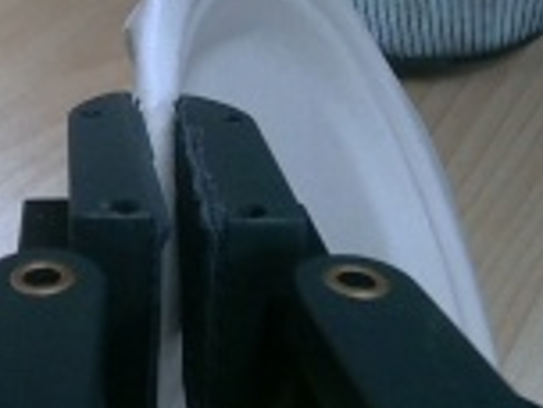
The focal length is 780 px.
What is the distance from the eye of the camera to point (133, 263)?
0.084m

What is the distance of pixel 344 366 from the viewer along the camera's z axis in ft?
0.226

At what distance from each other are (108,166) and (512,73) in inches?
11.21

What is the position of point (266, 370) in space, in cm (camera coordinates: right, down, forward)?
(-0.1, 1.9, 9.1)

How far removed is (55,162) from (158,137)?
0.508 feet

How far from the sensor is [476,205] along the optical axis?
315mm

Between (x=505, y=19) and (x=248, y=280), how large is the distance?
235 mm

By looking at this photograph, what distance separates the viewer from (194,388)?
95 millimetres

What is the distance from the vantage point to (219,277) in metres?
0.086

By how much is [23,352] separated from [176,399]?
1.53 inches

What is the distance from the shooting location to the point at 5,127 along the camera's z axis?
10.23 inches

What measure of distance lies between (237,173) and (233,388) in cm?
2.5

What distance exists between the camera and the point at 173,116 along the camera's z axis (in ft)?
0.401

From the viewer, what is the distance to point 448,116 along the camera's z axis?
32.8 cm

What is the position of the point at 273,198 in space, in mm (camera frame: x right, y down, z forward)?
(0, -1, 90)

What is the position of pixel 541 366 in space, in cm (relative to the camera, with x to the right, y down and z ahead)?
(9.1, 5.6, 29.7)

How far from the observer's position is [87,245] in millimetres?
83
